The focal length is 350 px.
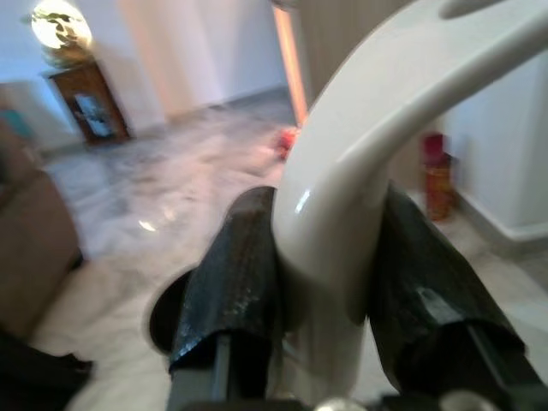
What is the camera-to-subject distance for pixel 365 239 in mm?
61

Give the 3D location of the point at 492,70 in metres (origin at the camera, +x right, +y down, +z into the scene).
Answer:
(0.047, -0.028, 0.075)

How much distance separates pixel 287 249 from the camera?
0.066m

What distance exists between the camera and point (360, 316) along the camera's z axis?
0.244ft

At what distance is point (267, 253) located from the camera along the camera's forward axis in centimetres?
6.7

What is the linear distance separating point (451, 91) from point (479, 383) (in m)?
0.066

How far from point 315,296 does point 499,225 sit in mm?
1135

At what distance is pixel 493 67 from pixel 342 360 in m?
0.074

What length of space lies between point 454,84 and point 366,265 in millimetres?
45

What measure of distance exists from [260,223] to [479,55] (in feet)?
0.186

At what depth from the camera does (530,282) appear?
3.068 feet

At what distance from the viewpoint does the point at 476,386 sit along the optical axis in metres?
0.079

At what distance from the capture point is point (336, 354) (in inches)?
3.06

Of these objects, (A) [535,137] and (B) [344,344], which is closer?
(B) [344,344]

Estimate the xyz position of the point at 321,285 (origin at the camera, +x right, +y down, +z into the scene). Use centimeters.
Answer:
(0.9, 1.6, 6.5)

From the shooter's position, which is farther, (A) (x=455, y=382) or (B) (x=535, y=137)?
(B) (x=535, y=137)

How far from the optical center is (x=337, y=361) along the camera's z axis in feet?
0.267

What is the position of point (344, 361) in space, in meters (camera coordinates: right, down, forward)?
(0.017, 0.040, 0.085)

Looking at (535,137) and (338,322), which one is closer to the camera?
(338,322)

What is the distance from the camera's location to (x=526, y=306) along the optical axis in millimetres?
880
